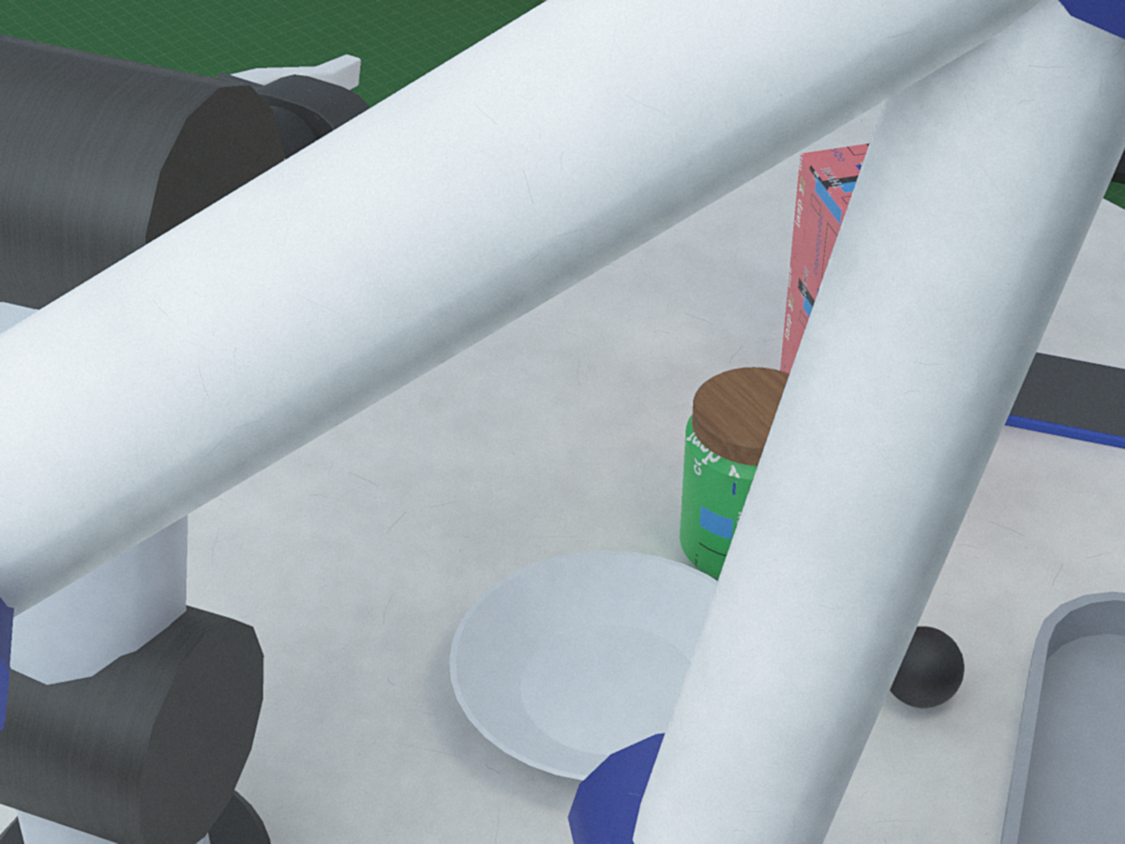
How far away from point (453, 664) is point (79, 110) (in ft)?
1.28

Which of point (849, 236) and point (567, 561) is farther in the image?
point (567, 561)

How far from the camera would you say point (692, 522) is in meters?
1.01

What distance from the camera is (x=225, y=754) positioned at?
2.550ft

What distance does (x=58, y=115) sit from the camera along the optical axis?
2.100 feet

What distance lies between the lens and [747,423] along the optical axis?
976mm

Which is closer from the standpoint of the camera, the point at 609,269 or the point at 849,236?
the point at 849,236

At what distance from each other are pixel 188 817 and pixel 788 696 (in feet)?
0.99

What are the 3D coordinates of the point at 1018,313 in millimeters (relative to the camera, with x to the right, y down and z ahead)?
(112, -27, 481)

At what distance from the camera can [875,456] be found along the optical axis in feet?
1.66

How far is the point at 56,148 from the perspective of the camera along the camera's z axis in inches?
24.96

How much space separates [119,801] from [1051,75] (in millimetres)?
447

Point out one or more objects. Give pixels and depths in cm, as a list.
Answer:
- plate [578,655]: 97.9 cm

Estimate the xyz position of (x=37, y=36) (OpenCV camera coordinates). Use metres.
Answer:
(-0.750, -0.552, 2.794)

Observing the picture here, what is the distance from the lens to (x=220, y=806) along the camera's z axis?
785 millimetres

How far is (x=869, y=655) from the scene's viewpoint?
21.54 inches

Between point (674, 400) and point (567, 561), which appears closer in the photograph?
point (567, 561)

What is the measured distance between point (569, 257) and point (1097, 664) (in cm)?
62.8
